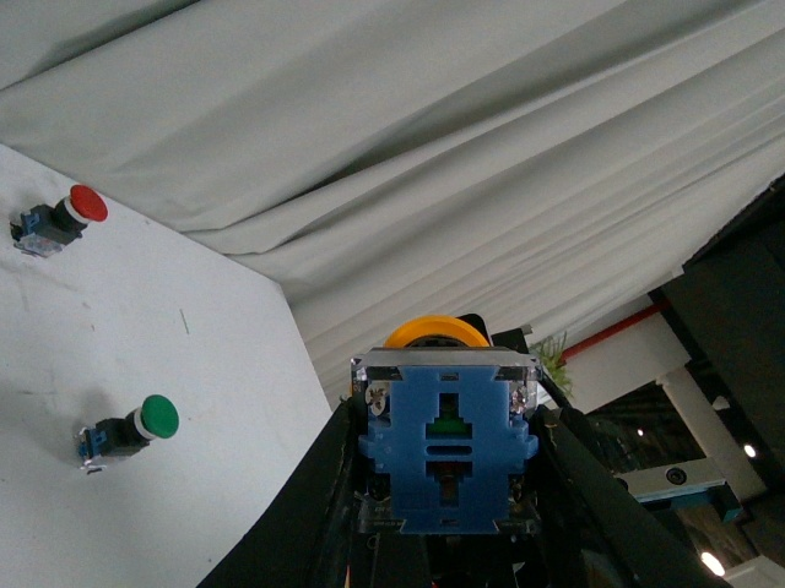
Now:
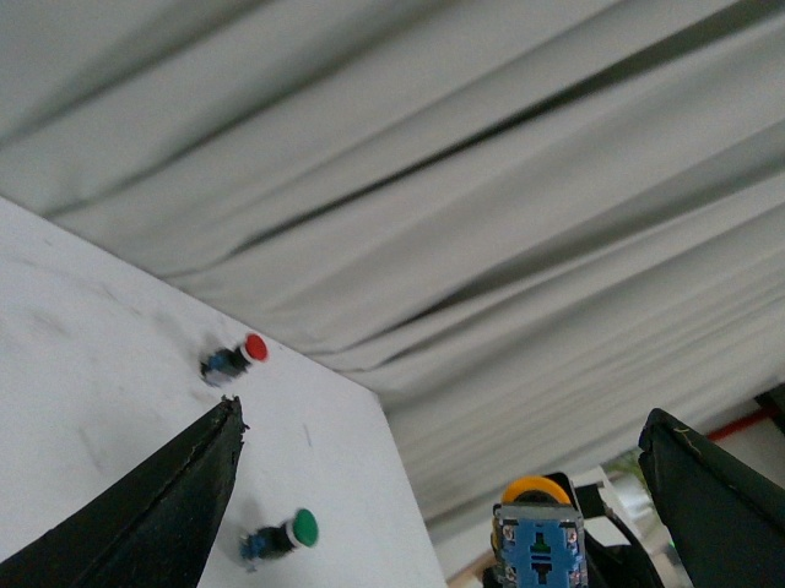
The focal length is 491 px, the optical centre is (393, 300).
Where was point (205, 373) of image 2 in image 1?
[19, 237]
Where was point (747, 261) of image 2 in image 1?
[665, 137]
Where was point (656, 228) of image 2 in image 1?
[581, 84]
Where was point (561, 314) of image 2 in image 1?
[476, 192]
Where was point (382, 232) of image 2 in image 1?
[253, 57]
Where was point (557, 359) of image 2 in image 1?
[471, 242]
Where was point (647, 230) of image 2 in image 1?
[570, 87]
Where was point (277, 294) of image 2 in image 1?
[124, 144]
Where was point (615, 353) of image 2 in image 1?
[529, 238]
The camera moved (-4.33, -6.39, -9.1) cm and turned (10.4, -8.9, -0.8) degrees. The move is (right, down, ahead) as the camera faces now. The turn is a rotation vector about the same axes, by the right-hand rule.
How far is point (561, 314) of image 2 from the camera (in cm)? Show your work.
Match in image 1: (476, 192)
Lens distortion: small
Corrected for the turn = (476, 192) rotated by (-10.4, 8.9, 0.8) degrees = (555, 282)
Disparity in y = 282 − 314 = -32 px
Pixels from centre = 282 − 300 = -18 px
Depth = (focal length × move down − pixels from centre × move ahead) ÷ disparity = (491 × (-6.39) − (-18) × (-9.1)) ÷ (-32) = (-3137.49 − 163.8) ÷ (-32) = -3301.29 ÷ (-32) = 103.2 cm
